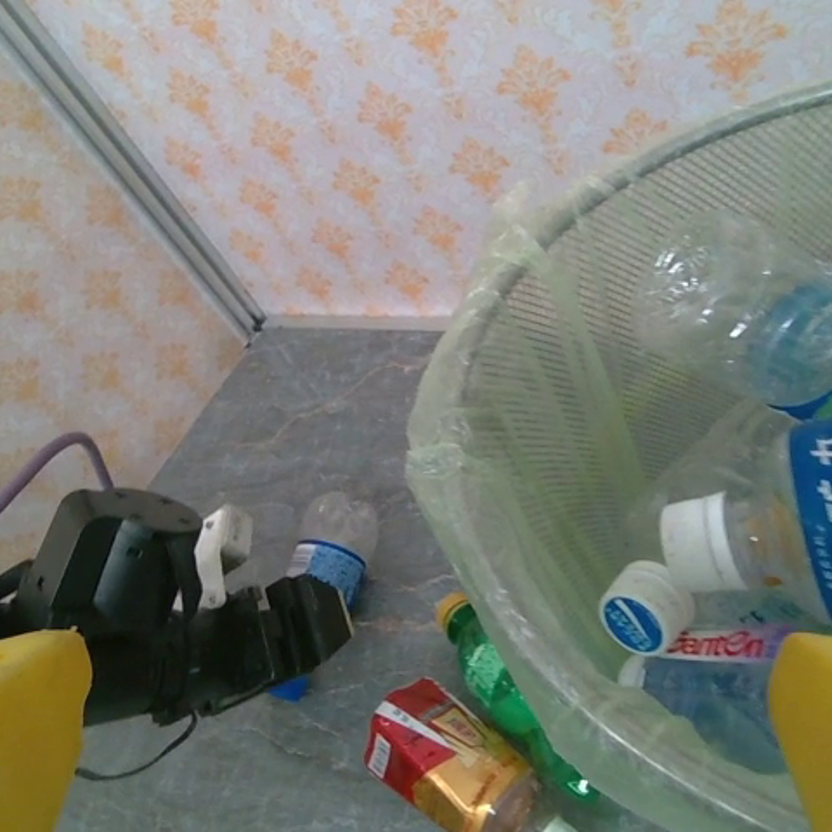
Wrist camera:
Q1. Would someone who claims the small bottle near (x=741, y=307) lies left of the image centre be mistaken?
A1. Yes.

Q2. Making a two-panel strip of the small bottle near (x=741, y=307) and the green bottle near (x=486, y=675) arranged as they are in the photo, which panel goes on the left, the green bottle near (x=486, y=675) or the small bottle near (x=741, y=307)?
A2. The green bottle.

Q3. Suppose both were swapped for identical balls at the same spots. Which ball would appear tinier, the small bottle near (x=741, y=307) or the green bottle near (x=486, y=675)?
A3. The green bottle.

